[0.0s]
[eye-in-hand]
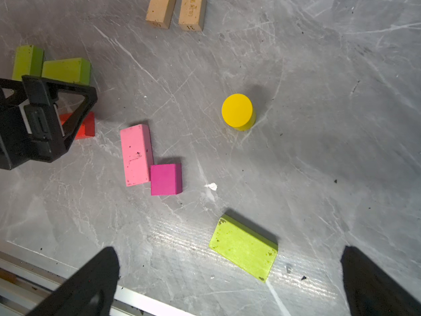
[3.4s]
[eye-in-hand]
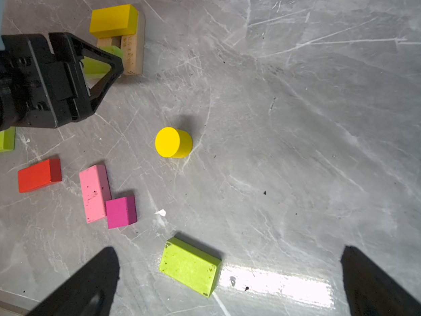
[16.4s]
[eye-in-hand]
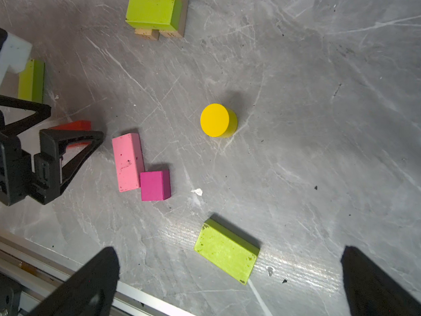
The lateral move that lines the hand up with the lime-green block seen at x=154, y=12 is eight centimetres to the left.
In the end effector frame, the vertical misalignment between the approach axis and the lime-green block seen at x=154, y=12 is eight centimetres up.
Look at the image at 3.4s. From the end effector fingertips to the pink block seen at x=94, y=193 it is twenty-five centimetres.
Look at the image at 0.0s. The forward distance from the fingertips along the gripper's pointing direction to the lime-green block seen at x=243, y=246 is eight centimetres.
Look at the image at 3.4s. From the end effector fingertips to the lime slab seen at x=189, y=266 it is sixteen centimetres.
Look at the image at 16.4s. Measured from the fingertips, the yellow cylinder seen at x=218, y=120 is thirteen centimetres away.
